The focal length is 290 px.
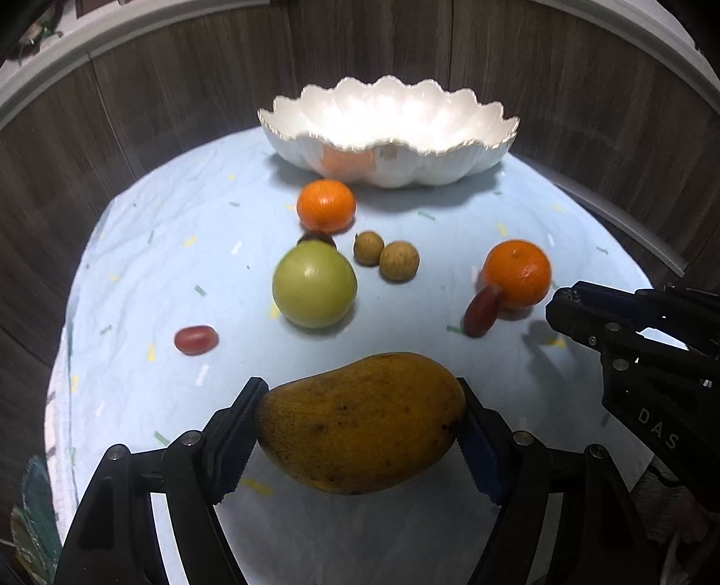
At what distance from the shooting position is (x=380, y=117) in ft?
1.170

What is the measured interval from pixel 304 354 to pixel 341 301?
39 mm

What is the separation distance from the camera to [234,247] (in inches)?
8.63

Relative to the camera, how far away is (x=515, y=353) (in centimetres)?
15.1

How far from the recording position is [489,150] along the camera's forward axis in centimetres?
20.0

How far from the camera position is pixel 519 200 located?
246 mm

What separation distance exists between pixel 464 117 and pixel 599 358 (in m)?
0.328

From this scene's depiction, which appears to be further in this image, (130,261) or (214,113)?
(214,113)

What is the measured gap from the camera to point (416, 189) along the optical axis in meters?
0.258

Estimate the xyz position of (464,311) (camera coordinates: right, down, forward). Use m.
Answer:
(0.067, 0.012, 0.173)

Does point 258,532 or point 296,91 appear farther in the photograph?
point 296,91

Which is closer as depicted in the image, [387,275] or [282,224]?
[387,275]

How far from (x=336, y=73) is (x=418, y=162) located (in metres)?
0.501

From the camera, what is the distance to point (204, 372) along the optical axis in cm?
15.2

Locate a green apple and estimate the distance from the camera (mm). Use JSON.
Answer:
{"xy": [314, 286], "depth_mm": 142}

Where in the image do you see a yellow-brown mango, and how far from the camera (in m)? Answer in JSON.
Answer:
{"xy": [359, 420], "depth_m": 0.080}

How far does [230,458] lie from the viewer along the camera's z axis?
0.226 feet

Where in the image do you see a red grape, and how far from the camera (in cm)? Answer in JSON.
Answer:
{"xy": [196, 339], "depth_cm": 15.5}

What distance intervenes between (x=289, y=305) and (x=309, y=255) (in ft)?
0.091

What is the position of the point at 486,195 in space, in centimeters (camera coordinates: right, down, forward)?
(12.4, -9.7, 25.0)

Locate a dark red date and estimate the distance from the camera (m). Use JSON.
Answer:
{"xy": [481, 310], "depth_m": 0.151}
